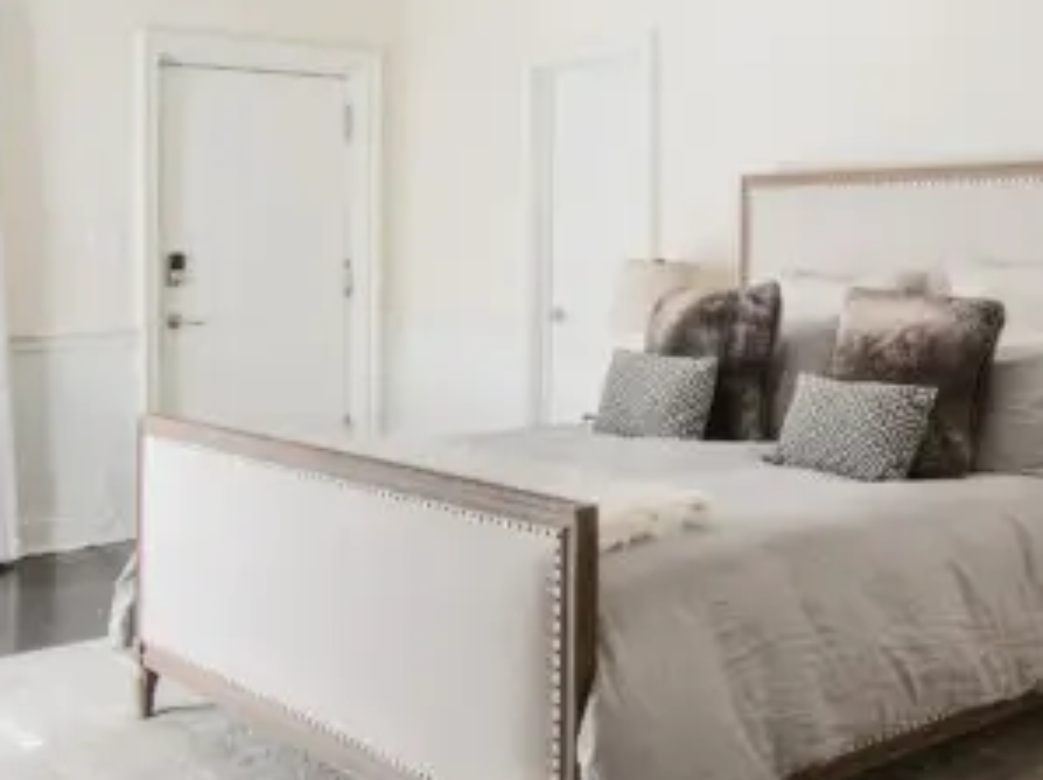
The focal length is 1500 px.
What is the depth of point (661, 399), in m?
4.26
